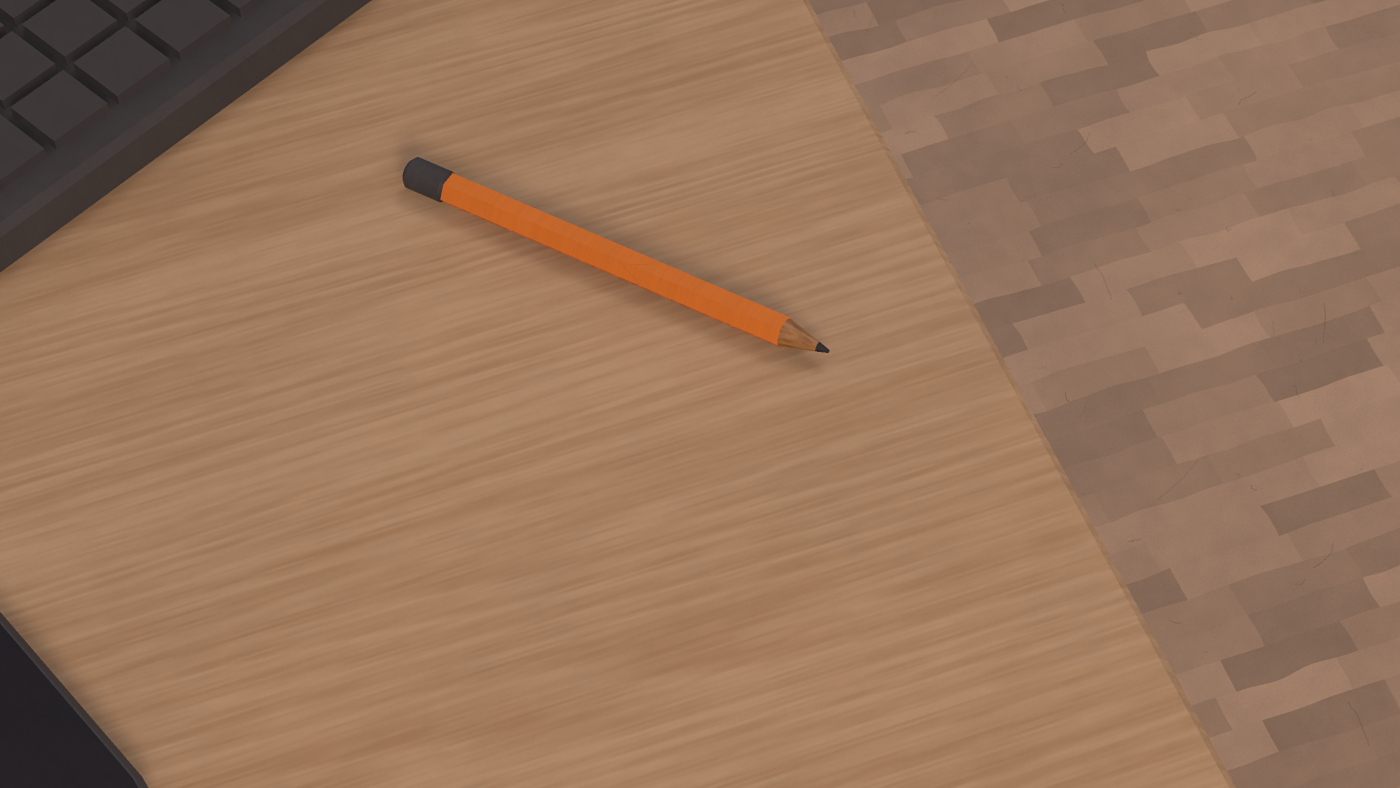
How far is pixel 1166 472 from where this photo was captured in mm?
1475

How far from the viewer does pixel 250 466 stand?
0.736 m

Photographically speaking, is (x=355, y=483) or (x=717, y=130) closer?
(x=355, y=483)

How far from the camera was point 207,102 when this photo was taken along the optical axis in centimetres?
79.4

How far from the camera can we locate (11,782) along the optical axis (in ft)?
2.226

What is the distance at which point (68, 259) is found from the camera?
0.775 meters

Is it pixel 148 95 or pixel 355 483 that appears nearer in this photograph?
pixel 355 483

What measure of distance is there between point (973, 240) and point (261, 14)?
794 mm

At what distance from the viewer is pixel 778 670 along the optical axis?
27.51 inches

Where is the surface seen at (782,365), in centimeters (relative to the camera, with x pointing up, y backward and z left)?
(0.6, -74.9, -1.8)

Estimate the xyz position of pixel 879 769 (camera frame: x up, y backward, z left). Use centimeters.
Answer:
(-7.6, -68.3, -3.6)

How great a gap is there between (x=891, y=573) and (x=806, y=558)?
0.018 m

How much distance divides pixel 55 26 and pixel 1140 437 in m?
0.779

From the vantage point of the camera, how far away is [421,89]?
804mm

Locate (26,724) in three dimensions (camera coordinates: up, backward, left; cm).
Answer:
(-6.7, -68.7, 13.8)

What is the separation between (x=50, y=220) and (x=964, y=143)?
0.873 meters

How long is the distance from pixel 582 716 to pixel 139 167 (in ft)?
0.611

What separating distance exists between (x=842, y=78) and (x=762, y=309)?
80 millimetres

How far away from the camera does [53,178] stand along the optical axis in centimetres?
77.2

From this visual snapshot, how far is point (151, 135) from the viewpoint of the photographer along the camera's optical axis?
78.5cm
